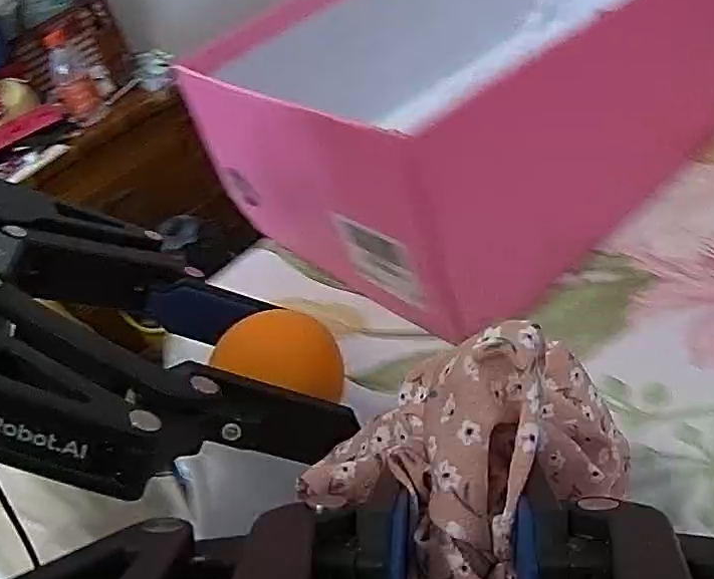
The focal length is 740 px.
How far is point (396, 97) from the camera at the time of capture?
0.491 metres

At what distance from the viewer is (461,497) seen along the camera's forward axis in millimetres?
117

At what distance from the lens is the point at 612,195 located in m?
0.331

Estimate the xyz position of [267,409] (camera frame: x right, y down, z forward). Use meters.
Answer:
(-0.023, 0.030, 0.185)

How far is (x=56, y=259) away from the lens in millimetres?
223

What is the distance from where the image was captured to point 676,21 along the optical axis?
314mm

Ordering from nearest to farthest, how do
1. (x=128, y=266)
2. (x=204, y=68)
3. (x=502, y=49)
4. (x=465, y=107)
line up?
(x=128, y=266) → (x=465, y=107) → (x=204, y=68) → (x=502, y=49)

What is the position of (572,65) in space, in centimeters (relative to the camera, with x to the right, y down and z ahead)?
(8.5, -9.0, 28.1)

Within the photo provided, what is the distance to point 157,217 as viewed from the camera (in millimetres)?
1260

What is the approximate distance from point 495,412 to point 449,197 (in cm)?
15.9

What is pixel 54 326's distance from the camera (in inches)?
6.67

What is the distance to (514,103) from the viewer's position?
271mm

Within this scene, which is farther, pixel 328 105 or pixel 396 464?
pixel 328 105

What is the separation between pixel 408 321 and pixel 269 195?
10.2cm

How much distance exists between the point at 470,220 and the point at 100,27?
1200 mm

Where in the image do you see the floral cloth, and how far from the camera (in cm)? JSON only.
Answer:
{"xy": [477, 469], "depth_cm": 11.8}

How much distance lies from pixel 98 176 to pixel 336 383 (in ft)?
3.570

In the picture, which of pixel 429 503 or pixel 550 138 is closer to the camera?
pixel 429 503
